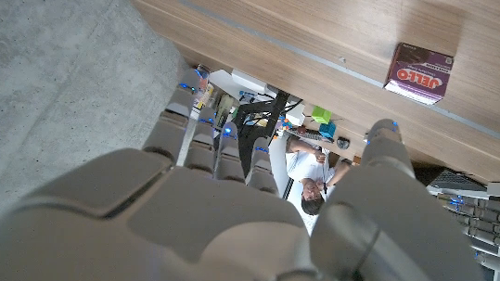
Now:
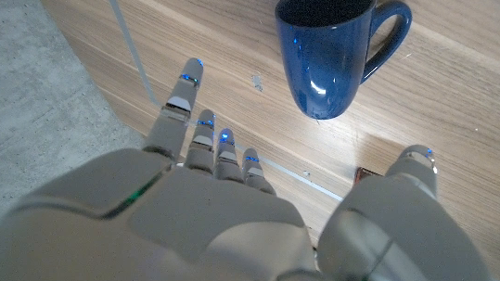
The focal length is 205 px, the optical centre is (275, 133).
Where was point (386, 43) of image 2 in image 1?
out of view
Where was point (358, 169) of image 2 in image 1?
[398, 44]
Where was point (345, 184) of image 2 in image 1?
[382, 65]
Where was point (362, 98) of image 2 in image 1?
out of view
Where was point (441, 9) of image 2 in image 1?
out of view
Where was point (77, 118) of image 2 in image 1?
[119, 32]
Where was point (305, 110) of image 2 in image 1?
out of view
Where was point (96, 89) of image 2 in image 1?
out of view
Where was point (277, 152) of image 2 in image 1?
[312, 40]
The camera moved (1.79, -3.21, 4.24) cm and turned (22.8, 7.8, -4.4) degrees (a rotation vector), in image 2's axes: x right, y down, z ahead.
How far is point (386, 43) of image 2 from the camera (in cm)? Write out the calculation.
Match in image 1: out of view, so can't triangulate
Depth by eye ≈ 20.8 cm
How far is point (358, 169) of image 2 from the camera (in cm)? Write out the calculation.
Match in image 1: (398, 44)
Lens distortion: small, but non-square pixels can throw off triangulation
Depth by eye ≈ 37.3 cm
